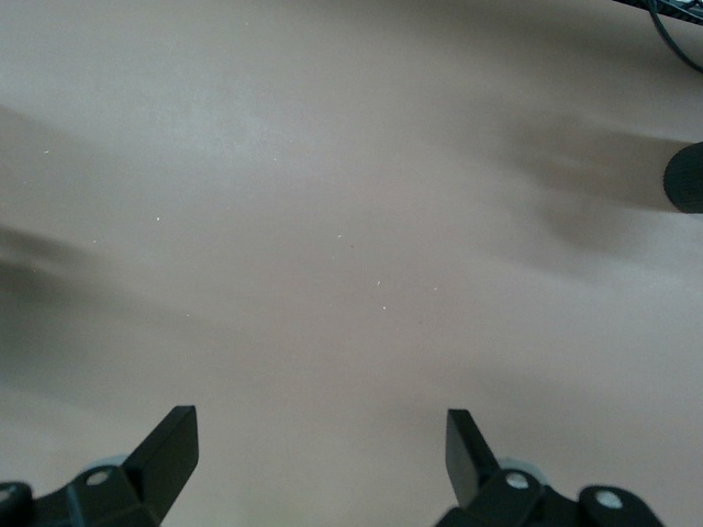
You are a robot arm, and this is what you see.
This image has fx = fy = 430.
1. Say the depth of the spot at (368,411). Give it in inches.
24.7
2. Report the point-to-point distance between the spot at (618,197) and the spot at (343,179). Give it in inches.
15.1
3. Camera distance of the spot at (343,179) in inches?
23.6
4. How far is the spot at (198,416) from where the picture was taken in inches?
25.2
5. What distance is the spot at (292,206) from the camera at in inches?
23.8
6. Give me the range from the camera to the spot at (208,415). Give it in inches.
25.2
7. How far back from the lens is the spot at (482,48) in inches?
22.6
